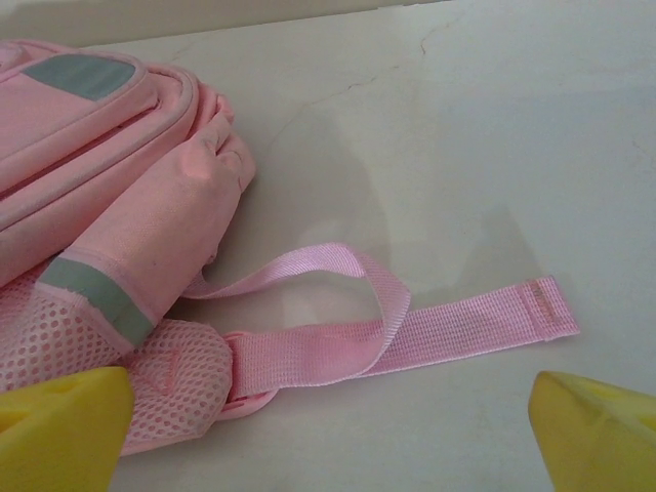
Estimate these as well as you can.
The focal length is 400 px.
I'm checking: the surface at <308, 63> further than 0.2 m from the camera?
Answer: yes
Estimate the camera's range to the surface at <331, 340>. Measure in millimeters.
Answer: 169 mm
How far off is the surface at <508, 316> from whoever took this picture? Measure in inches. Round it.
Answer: 7 in
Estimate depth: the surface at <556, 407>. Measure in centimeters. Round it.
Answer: 8 cm
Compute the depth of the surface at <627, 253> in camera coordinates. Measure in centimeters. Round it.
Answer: 18 cm
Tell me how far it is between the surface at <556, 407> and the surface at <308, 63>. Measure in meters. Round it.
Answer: 0.31 m
